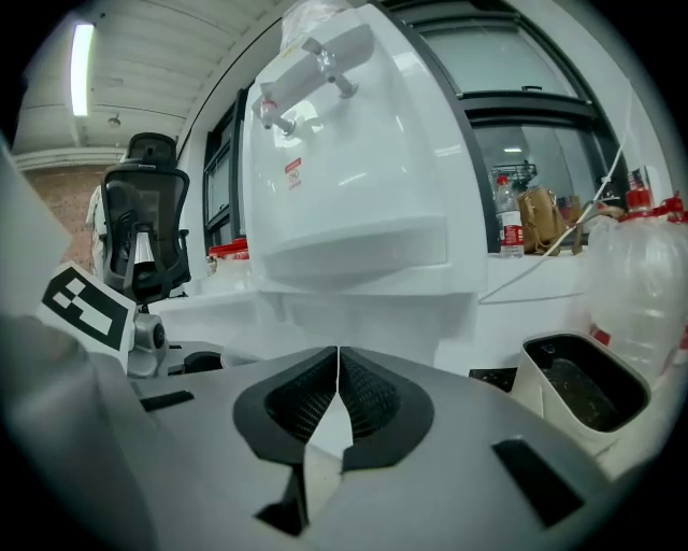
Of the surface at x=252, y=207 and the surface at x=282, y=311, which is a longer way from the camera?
The surface at x=282, y=311.
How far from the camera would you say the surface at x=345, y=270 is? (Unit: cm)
14.6 centimeters.
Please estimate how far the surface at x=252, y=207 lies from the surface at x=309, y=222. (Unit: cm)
11.1 centimeters.
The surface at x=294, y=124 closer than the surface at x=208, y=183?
Yes.
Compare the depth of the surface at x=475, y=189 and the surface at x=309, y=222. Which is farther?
The surface at x=309, y=222.
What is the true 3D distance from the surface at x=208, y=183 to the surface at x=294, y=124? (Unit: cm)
241.3 centimeters.
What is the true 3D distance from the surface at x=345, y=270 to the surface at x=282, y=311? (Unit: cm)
18.9 centimeters.
